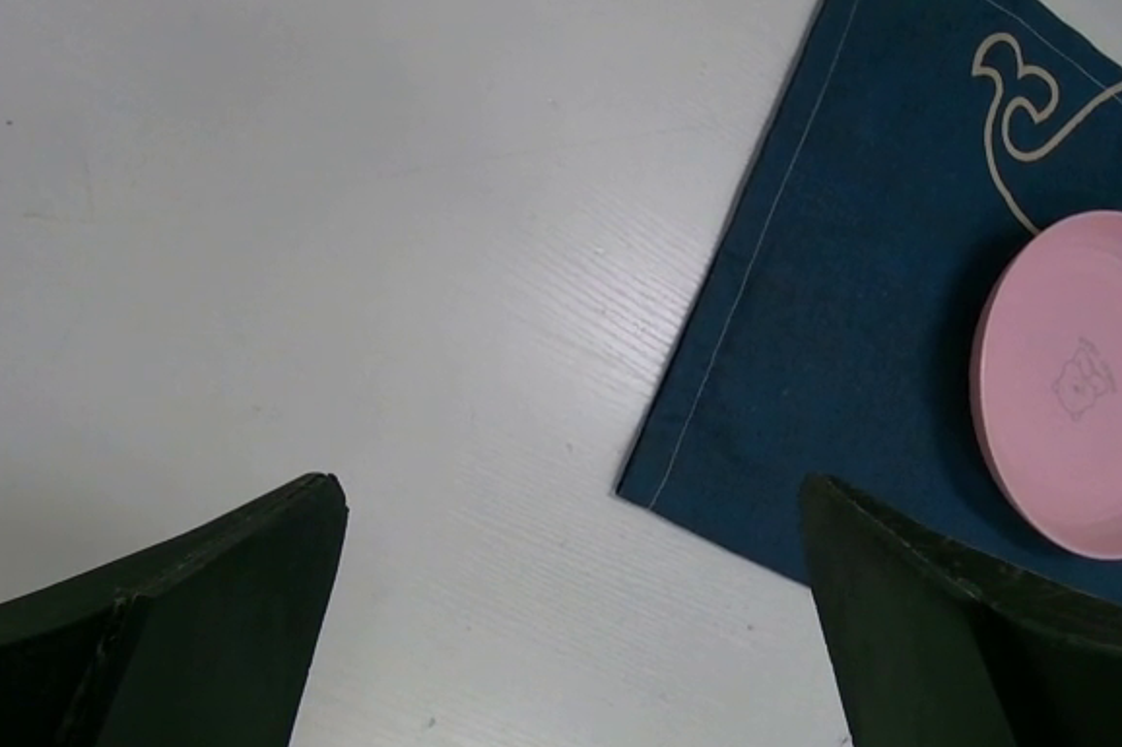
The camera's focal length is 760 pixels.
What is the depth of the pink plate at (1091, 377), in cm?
43.4
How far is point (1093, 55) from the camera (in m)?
0.46
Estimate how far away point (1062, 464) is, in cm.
44.5
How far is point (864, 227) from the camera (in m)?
0.41
